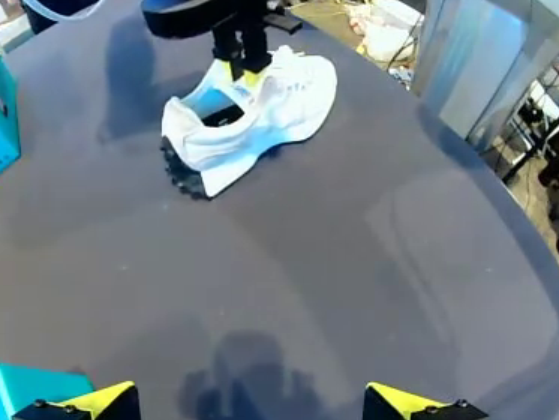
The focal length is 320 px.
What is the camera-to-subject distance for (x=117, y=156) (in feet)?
1.353

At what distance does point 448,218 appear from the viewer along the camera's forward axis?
388 mm

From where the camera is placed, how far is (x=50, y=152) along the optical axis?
0.421m

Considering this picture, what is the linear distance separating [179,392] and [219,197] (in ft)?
0.747

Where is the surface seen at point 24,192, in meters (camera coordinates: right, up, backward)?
(-0.392, 0.048, -0.380)

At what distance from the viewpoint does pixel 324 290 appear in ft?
1.078

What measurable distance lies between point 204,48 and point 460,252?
56.2cm

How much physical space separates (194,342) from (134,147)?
0.289m

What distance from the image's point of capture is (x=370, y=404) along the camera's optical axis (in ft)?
0.322

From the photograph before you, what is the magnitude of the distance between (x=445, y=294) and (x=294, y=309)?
18.7 cm

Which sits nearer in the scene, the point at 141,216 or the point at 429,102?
the point at 141,216

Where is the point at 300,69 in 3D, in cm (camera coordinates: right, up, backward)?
(3.0, 18.9, -39.6)

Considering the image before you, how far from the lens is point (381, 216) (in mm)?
380

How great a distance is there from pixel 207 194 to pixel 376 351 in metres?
0.261

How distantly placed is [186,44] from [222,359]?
0.585m

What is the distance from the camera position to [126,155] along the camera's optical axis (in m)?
0.413

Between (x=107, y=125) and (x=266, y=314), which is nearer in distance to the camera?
(x=266, y=314)

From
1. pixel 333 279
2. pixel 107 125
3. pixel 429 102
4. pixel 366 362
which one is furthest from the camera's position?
pixel 429 102

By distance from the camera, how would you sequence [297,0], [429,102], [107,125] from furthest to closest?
[297,0] > [429,102] > [107,125]

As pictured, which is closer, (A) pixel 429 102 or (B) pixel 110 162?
(B) pixel 110 162

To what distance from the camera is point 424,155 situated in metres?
0.441

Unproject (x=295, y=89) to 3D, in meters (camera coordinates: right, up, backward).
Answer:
(0.023, 0.154, -0.383)

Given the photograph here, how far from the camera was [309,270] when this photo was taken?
33.9 centimetres
